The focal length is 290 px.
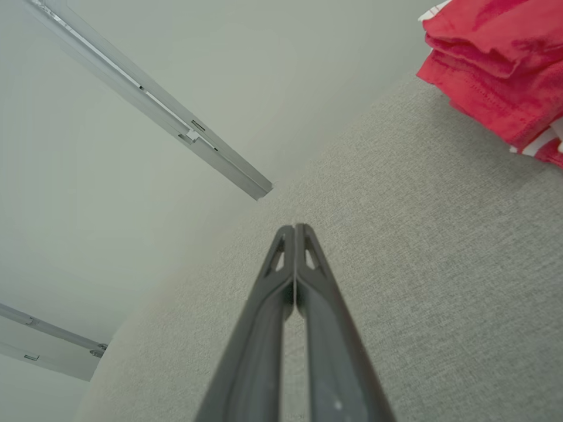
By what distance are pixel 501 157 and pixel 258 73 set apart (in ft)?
1.808

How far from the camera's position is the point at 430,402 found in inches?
5.79

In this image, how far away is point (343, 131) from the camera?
1.331 ft

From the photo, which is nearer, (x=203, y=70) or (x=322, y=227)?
(x=322, y=227)

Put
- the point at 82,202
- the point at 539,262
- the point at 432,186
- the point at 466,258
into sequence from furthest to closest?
the point at 82,202, the point at 432,186, the point at 466,258, the point at 539,262

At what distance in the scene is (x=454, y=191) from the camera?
20.5 centimetres

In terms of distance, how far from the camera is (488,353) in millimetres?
141

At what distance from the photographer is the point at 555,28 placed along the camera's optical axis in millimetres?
134

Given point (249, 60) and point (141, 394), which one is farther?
point (249, 60)

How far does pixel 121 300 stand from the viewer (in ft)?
3.507

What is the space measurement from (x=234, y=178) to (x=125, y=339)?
0.443m

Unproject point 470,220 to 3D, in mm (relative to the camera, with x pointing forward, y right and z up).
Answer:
(184, 122, -6)

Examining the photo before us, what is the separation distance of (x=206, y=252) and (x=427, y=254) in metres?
0.390

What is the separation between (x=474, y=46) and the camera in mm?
169

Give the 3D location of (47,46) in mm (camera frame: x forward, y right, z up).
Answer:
(589, -489, 346)

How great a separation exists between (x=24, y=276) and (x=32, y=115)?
0.624 meters

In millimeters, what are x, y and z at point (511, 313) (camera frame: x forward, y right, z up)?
(143, 118, -53)

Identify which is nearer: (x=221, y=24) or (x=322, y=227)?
(x=322, y=227)

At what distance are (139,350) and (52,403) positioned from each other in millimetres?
714

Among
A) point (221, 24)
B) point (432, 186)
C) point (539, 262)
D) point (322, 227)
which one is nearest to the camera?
point (539, 262)

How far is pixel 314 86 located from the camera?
0.650 meters

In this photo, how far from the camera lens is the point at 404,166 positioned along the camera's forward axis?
256 millimetres

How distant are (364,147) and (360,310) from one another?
191 mm
